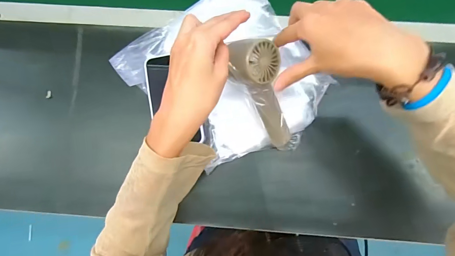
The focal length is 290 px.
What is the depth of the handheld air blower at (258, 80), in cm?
38.6
